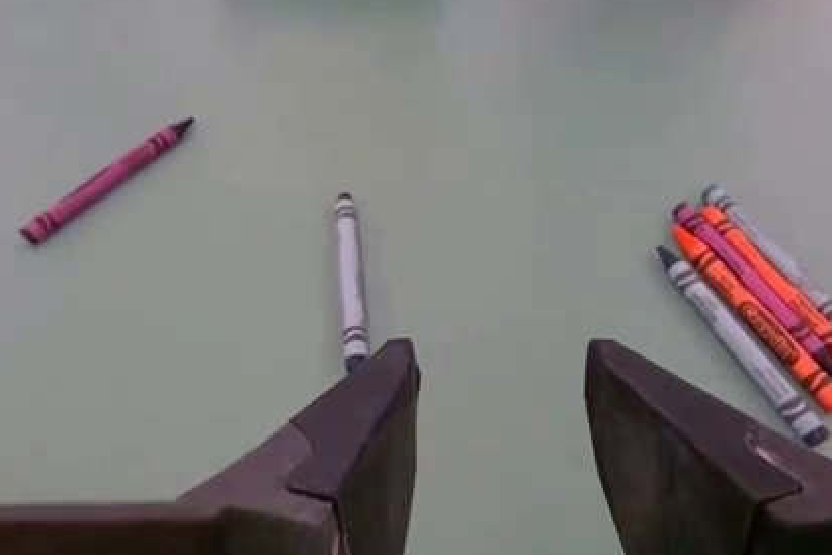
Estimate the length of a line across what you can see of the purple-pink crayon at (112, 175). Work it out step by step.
True size: about 9.3 cm
Edges: (26, 238), (191, 119)
Apparent size = sqrt((191 - 26)^2 + (238 - 119)^2) = 203 px
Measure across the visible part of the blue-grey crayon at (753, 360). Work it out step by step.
True size: about 9.3 cm
Edges: (660, 248), (820, 440)
Apparent size = sqrt((820 - 660)^2 + (440 - 248)^2) = 250 px
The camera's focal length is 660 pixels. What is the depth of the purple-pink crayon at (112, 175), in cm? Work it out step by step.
Distance = focal length * true size / apparent size = 660 * 9.3 / 203 = 30.2 cm
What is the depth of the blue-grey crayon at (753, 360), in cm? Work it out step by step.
Distance = focal length * true size / apparent size = 660 * 9.3 / 250 = 24.6 cm
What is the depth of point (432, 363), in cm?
25.7
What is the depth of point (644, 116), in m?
0.340
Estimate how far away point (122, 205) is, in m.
0.302
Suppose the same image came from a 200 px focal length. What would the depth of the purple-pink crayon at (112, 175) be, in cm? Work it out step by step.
Distance = focal length * true size / apparent size = 200 * 9.3 / 203 = 9.2 cm
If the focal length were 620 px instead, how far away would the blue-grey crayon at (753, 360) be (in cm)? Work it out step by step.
Distance = focal length * true size / apparent size = 620 * 9.3 / 250 = 23.1 cm
